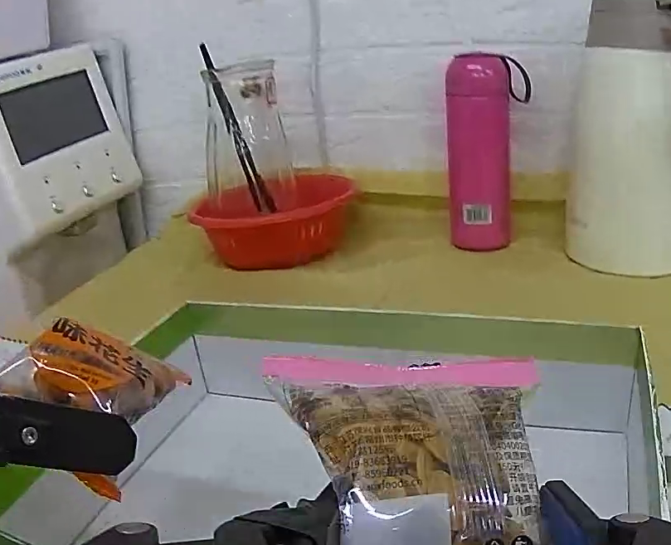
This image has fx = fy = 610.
In camera coordinates, point (391, 515) has a depth of 11.5 cm.
In camera coordinates, point (609, 43) has a depth of 48.9 cm.
In camera coordinates, point (489, 387) has a depth of 13.9 cm.
In camera coordinates, point (386, 221) has a depth of 71.4 cm.
In camera coordinates, point (365, 395) has a depth of 14.2 cm.
In camera coordinates, point (205, 251) has a depth of 72.2 cm.
In camera coordinates, point (399, 73) has a depth of 67.8 cm.
The Euclidean distance from point (205, 251) to point (365, 395) measures 60.4 cm.
